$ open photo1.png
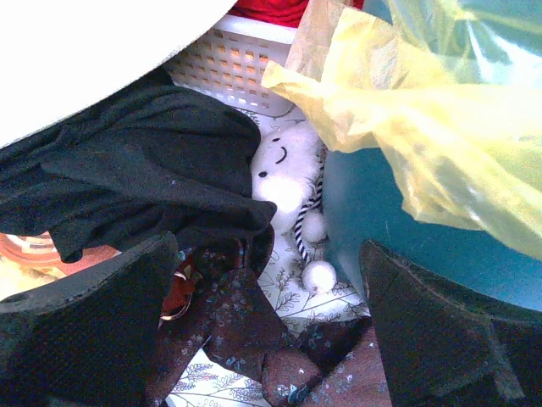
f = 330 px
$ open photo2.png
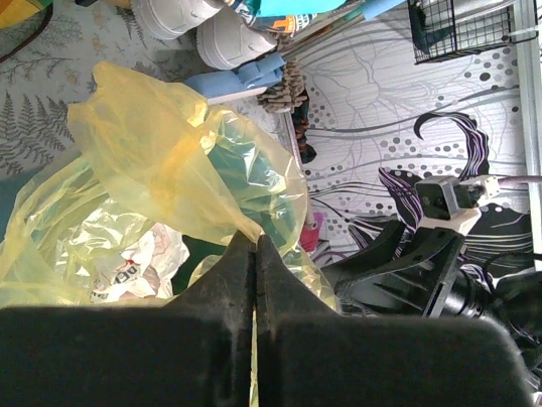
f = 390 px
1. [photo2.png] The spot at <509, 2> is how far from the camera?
~557 mm
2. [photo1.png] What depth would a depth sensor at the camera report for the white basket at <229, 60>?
~229 mm
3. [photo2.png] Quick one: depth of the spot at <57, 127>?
~463 mm
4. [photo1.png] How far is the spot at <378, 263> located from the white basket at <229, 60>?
~176 mm
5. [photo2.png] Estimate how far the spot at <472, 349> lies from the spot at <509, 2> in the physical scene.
~683 mm
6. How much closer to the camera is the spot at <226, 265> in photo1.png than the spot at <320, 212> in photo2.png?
787 mm
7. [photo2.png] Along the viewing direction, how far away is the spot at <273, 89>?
~771 mm
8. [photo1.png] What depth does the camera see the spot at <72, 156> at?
~167 mm
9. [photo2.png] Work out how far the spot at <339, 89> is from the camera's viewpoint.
~876 mm
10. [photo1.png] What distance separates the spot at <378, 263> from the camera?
~127 mm
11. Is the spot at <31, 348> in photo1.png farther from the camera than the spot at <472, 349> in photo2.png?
yes
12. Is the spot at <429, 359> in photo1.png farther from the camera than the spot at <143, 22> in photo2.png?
no
